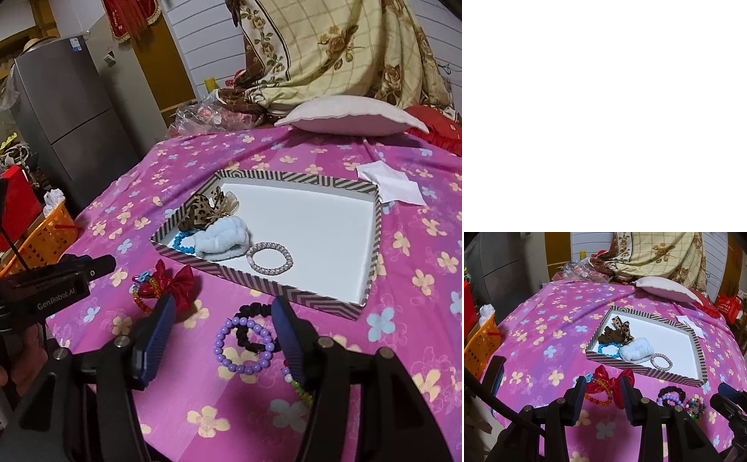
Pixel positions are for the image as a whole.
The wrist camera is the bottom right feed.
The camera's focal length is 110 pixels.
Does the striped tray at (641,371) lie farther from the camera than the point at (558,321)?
No.

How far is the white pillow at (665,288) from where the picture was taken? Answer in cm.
The white pillow at (665,288) sits about 46.3 cm away.

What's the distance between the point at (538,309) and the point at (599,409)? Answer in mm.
Estimated: 507 mm.

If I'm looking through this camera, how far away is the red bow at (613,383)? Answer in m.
Approximately 0.221 m.

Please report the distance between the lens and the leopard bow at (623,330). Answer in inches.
Depth: 10.6 in.

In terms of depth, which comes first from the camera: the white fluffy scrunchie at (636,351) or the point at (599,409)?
Going with the point at (599,409).

